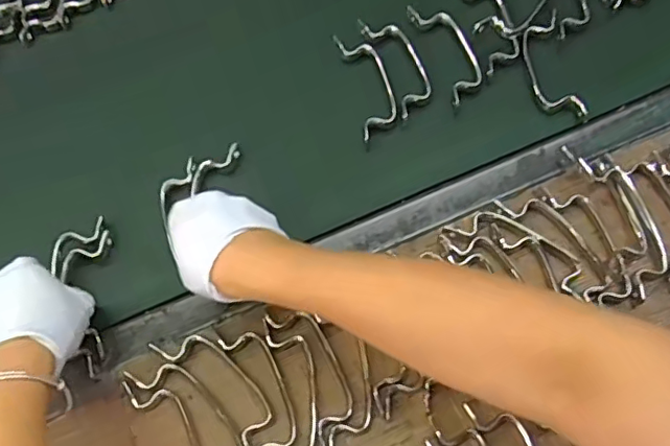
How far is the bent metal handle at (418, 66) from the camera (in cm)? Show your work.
Opposite edges: (361, 22), (406, 119)
Actual size ~ 10.5 cm
Apparent size = sqrt((406 - 361)**2 + (119 - 22)**2) = 107 px
Focal length ~ 590 px
Distance = focal length * actual size / apparent size = 590 * 10.5 / 107 = 57.9 cm
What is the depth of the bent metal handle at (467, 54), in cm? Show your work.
Opposite edges: (409, 6), (459, 105)
Actual size ~ 11.0 cm
Apparent size = sqrt((459 - 409)**2 + (105 - 6)**2) = 111 px
Distance = focal length * actual size / apparent size = 590 * 11.0 / 111 = 58.5 cm
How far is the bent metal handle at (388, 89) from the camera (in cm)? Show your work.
Opposite edges: (334, 36), (367, 145)
Actual size ~ 11.1 cm
Apparent size = sqrt((367 - 334)**2 + (145 - 36)**2) = 114 px
Distance = focal length * actual size / apparent size = 590 * 11.1 / 114 = 57.4 cm
